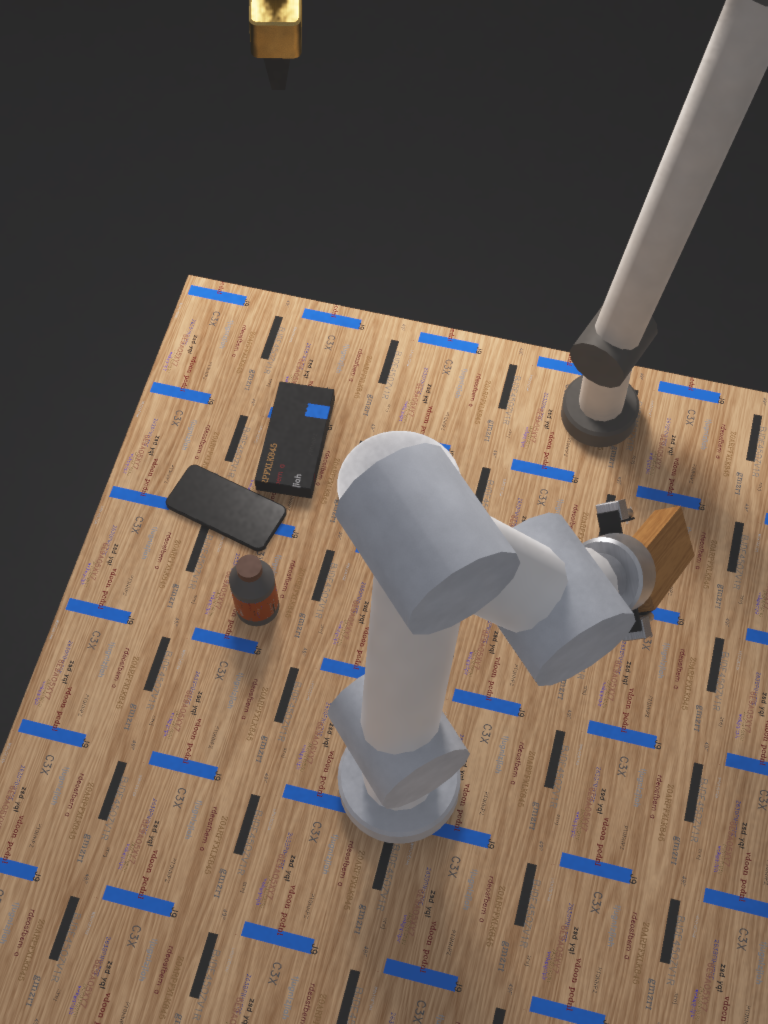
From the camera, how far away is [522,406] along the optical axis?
2029 mm

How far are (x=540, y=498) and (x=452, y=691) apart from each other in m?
0.288

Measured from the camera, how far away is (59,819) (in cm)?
177.7

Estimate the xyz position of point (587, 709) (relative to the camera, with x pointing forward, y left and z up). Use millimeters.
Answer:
(1830, -242, -235)

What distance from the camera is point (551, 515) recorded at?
1.393 meters

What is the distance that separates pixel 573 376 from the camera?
2050mm

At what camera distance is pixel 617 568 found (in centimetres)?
149.3

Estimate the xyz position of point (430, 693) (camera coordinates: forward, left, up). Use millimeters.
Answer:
(1454, -44, -172)

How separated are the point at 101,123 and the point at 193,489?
1.512 meters

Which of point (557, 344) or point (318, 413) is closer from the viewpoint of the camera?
point (318, 413)

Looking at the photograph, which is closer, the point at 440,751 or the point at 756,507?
the point at 440,751

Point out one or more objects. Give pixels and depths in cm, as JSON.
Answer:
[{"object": "box", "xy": [295, 440], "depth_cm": 197.9}, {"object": "phone", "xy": [226, 507], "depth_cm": 195.6}]

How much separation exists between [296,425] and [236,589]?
274mm

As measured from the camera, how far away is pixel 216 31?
10.929ft

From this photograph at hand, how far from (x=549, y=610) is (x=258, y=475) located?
0.701 metres

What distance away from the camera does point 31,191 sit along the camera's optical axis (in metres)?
3.132

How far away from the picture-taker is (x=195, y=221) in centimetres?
308.9

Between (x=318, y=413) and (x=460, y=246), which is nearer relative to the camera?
(x=318, y=413)
